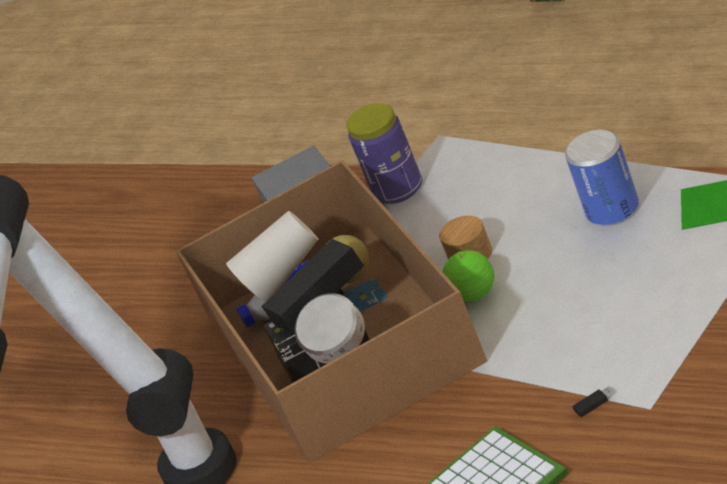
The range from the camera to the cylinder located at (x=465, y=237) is 3.0 m.
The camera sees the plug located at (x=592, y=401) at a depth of 2.7 m.
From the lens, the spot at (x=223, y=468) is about 2.8 m away.
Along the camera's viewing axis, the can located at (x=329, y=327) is 2.8 m out.
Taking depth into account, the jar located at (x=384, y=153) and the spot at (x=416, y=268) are 0.2 m apart.
